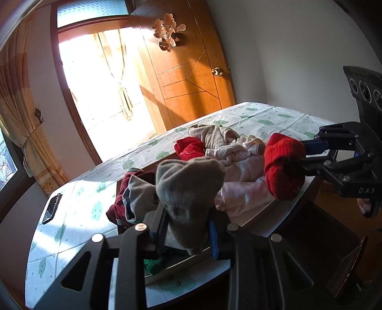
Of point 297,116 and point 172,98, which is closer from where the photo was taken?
point 297,116

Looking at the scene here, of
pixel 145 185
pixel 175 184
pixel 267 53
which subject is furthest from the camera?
pixel 267 53

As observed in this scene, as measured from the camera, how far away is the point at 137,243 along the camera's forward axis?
63 mm

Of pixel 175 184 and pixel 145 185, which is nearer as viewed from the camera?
pixel 175 184

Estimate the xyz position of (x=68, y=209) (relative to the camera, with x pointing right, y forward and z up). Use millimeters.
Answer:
(-352, 313, -139)

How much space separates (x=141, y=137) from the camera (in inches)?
106.85

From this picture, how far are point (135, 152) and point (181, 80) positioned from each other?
808 millimetres

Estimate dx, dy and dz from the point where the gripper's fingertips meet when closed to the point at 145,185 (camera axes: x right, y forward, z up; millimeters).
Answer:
(-56, 63, 3)

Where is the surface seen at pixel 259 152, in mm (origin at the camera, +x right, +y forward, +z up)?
(108, 196, 15)

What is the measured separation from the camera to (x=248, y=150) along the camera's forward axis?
0.198m

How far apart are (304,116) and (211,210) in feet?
1.814

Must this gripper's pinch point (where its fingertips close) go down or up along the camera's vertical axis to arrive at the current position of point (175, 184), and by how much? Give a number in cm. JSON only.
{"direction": "up", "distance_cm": 2.2}

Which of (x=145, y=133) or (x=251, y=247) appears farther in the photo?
(x=145, y=133)

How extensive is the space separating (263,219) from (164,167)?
159 mm

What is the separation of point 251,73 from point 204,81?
34.4 centimetres

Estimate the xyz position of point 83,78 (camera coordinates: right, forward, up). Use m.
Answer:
(-1.709, 1.649, 1.395)

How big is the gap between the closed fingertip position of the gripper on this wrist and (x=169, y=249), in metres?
0.069

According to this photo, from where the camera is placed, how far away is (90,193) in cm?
35.3

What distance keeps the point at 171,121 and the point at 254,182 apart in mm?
1300

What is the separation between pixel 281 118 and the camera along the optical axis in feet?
1.384

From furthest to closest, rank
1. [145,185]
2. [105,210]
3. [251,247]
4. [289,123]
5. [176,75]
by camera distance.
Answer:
[176,75] > [289,123] > [105,210] > [145,185] > [251,247]

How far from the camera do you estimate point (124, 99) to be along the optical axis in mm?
2316

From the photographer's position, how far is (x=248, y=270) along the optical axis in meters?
0.045

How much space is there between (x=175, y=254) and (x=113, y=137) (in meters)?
2.517

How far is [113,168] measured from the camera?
1.474 ft

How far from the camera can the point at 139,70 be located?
1.233m

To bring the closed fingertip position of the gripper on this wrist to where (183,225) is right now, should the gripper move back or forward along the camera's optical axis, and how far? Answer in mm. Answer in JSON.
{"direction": "back", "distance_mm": 39}
